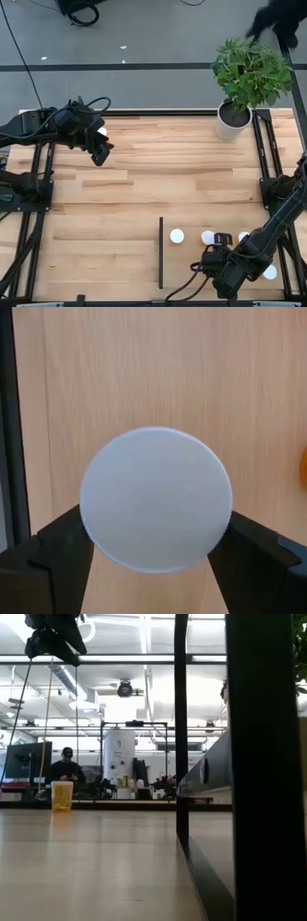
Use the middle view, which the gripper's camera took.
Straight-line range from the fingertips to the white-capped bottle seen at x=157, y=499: 3.1 centimetres.
